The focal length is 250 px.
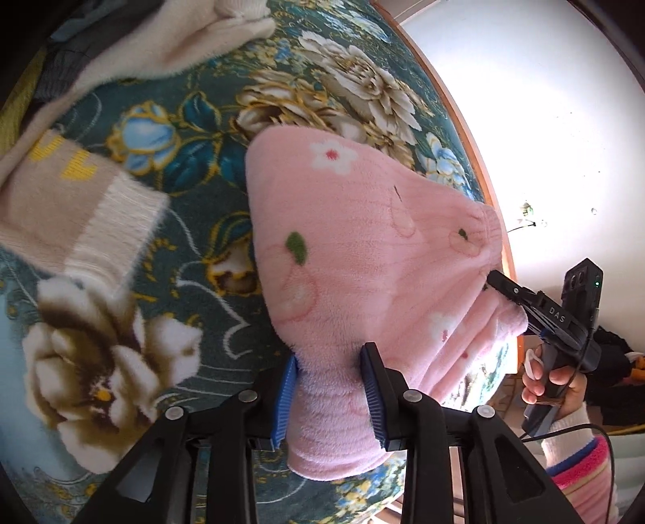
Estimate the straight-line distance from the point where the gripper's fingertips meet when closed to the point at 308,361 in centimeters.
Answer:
1.2

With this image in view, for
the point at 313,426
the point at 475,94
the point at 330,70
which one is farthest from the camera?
the point at 475,94

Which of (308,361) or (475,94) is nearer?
(308,361)

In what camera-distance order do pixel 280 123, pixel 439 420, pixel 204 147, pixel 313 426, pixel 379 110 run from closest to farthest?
pixel 439 420, pixel 313 426, pixel 204 147, pixel 280 123, pixel 379 110

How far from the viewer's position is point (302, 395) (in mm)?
126

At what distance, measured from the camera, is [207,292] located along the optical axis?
0.164 m

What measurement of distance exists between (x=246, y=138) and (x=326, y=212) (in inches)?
5.13

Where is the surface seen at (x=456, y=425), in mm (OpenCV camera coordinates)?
(44, 48, 65)

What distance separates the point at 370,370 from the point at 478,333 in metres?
0.184

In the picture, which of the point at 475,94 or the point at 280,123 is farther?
the point at 475,94

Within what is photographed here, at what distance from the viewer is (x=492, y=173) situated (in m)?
1.206

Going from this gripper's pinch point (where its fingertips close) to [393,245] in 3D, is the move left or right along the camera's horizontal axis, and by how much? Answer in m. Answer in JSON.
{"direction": "right", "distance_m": 0.045}

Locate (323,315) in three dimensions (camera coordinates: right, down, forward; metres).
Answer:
(-0.001, 0.016, 0.127)

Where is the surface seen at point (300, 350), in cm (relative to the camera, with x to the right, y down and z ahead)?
(-1.3, 3.4, 12.5)

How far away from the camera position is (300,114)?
0.232m

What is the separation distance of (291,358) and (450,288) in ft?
0.473

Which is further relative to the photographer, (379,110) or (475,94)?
(475,94)

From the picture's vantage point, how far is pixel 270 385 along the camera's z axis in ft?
0.286

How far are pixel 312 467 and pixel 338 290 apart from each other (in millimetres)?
117

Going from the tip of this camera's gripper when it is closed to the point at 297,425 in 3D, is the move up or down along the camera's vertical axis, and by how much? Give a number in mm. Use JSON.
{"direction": "down", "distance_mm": 49}

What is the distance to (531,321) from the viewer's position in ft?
0.737

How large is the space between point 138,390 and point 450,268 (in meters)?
0.259

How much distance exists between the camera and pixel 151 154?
14.5 cm

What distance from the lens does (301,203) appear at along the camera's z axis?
0.458ft

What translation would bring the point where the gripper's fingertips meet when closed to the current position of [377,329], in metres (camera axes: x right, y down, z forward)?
(0.030, -0.008, 0.008)

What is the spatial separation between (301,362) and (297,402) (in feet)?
0.084

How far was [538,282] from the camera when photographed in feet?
4.142
